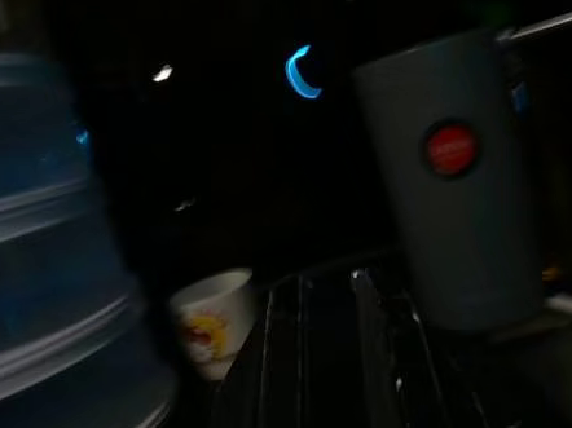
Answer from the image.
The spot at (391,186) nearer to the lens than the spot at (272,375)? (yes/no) No
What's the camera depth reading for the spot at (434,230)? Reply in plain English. The estimated depth of the spot at (434,230) from the camera is 43.0cm.
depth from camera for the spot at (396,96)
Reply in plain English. The depth at the spot at (396,96) is 41.1cm.
